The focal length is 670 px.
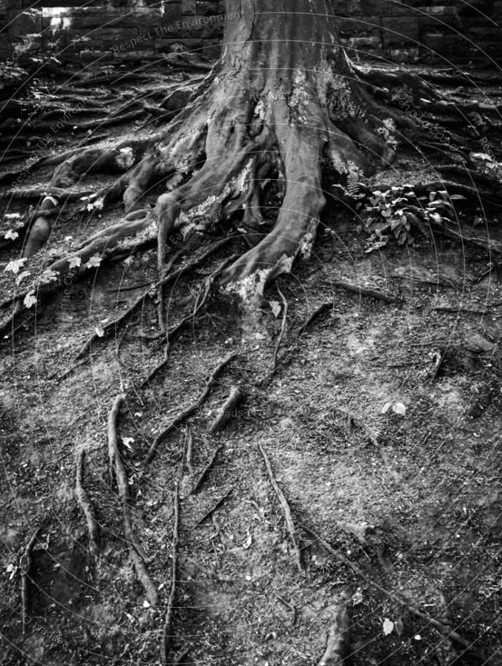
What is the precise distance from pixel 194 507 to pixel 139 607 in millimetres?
677

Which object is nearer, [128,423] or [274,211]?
[128,423]

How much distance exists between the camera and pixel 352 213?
5701 millimetres

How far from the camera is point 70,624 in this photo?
337 cm

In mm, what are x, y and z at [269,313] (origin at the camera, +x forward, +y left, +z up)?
(5008, -136, 143)

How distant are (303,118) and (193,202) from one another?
4.14 ft

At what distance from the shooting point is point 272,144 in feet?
19.0

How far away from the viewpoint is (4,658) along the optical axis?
3.22 metres

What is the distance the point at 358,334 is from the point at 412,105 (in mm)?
3750

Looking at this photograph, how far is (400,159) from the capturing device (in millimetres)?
6354

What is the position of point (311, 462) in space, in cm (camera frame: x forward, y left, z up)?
(409, -38, -80)

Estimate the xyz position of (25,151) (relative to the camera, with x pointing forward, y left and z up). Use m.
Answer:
(7.49, 2.52, 2.03)

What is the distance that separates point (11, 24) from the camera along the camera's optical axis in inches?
380

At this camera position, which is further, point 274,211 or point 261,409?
point 274,211

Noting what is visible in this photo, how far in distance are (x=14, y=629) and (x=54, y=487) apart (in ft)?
2.83

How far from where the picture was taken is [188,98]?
7.44 meters

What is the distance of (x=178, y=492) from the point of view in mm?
3978

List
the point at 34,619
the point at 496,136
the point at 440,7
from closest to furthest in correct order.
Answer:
the point at 34,619
the point at 496,136
the point at 440,7

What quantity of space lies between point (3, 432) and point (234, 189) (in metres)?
2.69

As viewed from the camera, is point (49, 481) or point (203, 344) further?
point (203, 344)

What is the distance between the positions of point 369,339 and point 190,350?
1303mm

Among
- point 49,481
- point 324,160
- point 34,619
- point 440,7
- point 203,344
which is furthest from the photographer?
point 440,7

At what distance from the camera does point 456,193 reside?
19.6 ft
